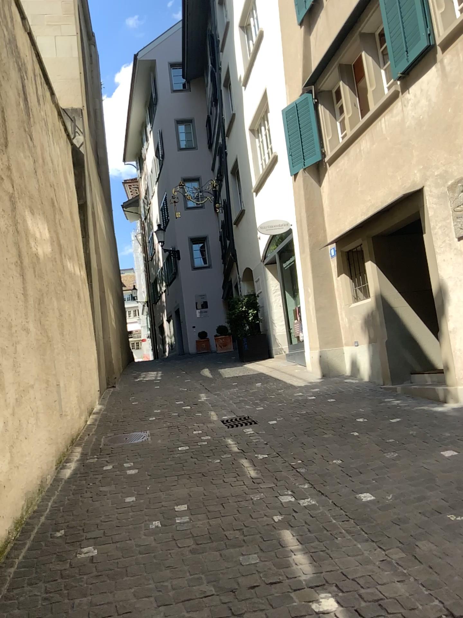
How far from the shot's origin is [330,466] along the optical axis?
422 cm

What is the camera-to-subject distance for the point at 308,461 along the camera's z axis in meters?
4.40

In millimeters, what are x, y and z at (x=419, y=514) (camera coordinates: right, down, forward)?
(1165, 1286, 3201)

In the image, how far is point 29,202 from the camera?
4.65 metres

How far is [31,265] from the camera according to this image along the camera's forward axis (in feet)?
14.7

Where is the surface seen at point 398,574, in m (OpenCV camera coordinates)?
(0.83, 1.34, 2.58)

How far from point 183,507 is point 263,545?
31.8 inches

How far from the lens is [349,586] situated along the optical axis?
2.51 m

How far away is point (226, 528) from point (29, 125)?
3968mm

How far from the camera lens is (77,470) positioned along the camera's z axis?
14.8ft

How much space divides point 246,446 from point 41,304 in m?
2.35

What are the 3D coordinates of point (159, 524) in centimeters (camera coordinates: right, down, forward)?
(-47, 140, 333)

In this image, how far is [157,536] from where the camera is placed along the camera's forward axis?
10.4ft

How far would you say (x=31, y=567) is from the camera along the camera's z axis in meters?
2.88

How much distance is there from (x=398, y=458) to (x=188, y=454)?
190cm

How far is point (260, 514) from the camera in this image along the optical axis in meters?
3.40
